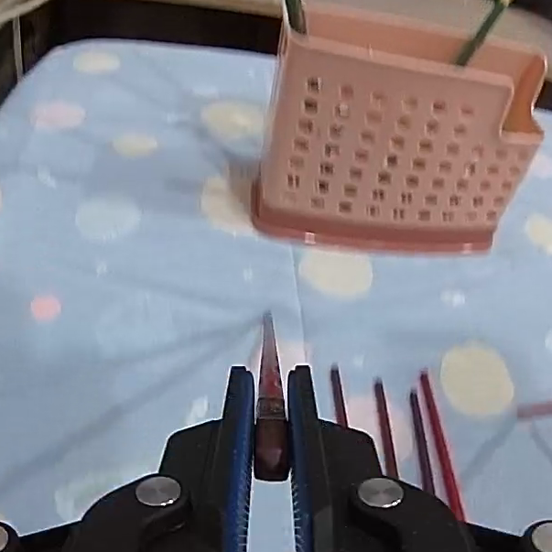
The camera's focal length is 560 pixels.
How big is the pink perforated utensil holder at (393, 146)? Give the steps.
Real size ≈ 15.8 cm
Opposite edges: (383, 250), (422, 25)
Size in pixels = √((422 − 383)² + (250 − 25)²) = 228 px
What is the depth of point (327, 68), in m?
0.301
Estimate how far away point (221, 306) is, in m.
0.339
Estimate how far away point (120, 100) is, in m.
0.479
